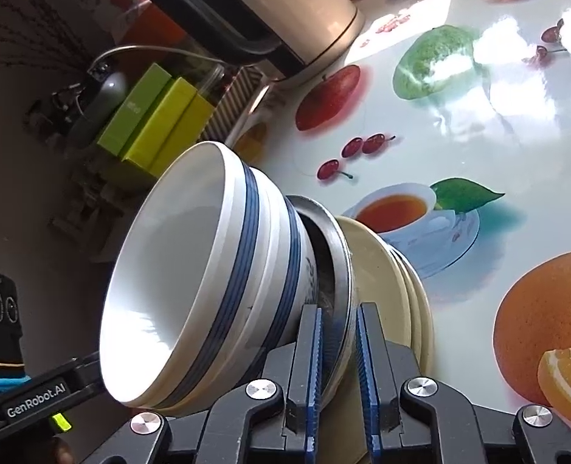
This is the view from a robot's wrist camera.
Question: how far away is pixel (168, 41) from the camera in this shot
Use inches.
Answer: About 20.9 in.

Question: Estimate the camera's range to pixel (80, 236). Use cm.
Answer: About 93.4 cm.

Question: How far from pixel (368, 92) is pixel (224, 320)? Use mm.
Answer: About 258 mm.

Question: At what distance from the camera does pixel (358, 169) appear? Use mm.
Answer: About 258 mm.

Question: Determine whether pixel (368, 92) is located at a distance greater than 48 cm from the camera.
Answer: Nope.

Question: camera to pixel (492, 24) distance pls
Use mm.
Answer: About 223 mm.

